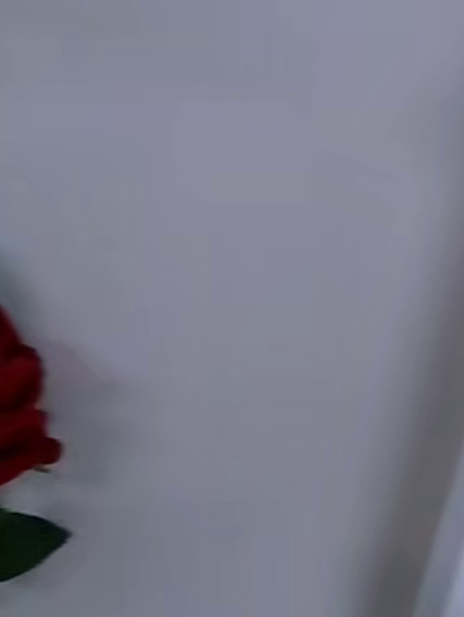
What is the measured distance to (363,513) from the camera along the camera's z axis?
25.6 cm

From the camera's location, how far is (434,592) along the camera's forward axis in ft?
0.843

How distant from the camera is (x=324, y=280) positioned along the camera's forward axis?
24.0 centimetres

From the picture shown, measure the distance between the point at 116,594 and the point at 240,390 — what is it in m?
0.118

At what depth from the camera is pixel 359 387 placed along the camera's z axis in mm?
246

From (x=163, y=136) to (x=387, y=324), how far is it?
4.39 inches

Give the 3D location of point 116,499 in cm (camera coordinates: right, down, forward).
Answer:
(-5.1, 8.5, 27.4)

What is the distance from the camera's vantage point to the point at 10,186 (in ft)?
0.832

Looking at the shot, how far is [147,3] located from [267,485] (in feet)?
0.633

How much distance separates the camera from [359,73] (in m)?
0.223

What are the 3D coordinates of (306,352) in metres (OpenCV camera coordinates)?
(0.030, 0.018, 0.246)

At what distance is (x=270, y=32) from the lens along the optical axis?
226 mm

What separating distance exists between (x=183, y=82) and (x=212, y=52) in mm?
15

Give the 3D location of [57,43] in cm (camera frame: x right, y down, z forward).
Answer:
(-6.4, -9.8, 24.0)

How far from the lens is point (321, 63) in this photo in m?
0.225

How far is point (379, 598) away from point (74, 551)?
0.455ft

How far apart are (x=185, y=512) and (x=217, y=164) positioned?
148 millimetres

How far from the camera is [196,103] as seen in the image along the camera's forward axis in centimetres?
23.5
